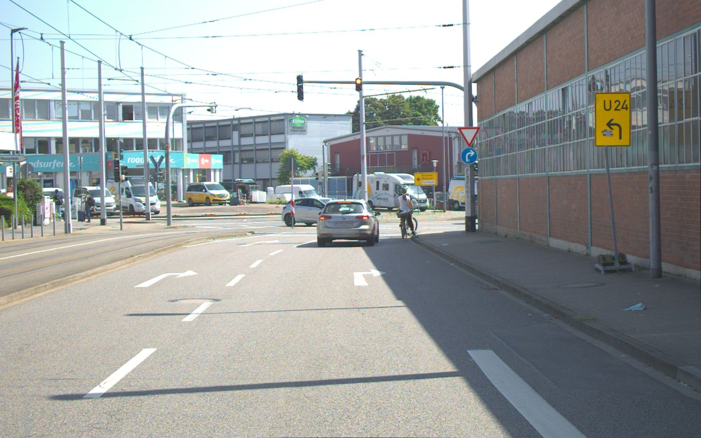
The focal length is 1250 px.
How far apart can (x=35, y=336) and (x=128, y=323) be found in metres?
1.64

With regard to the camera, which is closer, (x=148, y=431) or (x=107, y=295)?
(x=148, y=431)

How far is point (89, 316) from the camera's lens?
1629 centimetres

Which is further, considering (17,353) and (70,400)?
(17,353)

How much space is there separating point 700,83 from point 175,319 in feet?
28.0

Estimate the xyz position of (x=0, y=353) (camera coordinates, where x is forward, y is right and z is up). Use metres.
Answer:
(12.51, -3.48, -1.38)

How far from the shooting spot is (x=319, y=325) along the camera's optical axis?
1506 centimetres

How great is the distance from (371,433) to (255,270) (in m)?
18.0

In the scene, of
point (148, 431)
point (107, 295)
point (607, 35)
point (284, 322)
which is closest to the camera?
point (148, 431)

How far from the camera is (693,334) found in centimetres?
1248

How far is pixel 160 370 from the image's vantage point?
11186mm

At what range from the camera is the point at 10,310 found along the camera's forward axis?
17.4 meters

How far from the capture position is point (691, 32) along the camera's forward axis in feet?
61.5

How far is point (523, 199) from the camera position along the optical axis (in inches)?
1458

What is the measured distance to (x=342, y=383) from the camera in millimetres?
10417

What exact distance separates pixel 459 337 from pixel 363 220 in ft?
82.0

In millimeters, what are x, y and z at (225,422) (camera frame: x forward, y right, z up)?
(8513, -833, -1408)

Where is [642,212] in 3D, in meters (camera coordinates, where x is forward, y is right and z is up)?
(22.25, 5.23, 0.03)

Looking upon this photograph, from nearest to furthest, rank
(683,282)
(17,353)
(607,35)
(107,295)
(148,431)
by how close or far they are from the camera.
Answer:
(148,431) < (17,353) < (683,282) < (107,295) < (607,35)

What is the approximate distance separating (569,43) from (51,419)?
73.0 feet

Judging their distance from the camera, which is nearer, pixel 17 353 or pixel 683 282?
pixel 17 353

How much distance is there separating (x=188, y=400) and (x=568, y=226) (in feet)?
70.2

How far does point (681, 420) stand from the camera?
8.51 metres
